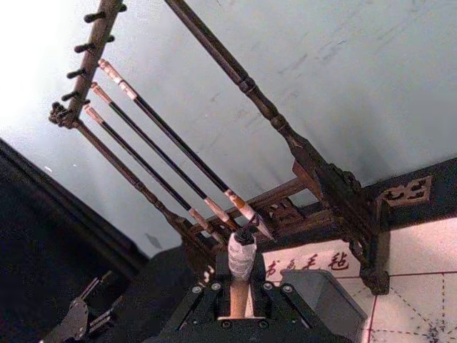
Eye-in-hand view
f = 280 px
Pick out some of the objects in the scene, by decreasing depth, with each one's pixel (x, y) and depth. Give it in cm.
1. dark wooden brush rack: [363, 218]; 25.9 cm
2. white calligraphy felt mat: [420, 306]; 20.9 cm

